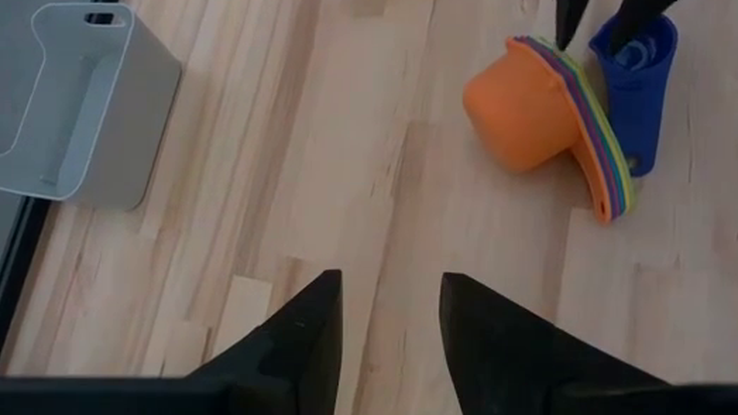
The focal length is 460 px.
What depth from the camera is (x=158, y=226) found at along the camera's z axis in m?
0.449

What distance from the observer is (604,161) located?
31.7cm

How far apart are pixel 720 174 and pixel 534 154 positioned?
14.0cm

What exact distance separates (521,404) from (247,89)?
446mm

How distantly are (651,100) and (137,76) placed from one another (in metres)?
0.439

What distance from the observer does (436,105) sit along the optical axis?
1.329 feet

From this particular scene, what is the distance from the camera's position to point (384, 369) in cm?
36.2

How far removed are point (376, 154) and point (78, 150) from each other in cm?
34.6

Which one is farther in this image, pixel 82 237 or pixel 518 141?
pixel 82 237

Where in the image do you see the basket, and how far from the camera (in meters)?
(83,105), 0.514 meters

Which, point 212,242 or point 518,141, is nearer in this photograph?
point 518,141

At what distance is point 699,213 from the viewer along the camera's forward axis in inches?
13.16

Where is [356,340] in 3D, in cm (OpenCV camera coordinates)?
(-1.1, 10.9, 37.3)

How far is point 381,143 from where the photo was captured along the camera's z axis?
0.410m

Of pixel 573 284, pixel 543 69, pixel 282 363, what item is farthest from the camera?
pixel 573 284

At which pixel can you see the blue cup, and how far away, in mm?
(634, 83), 345 mm

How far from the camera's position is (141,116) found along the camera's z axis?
441mm

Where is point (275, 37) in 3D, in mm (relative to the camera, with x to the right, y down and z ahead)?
(-96, -175, 468)

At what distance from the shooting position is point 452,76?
0.408 m
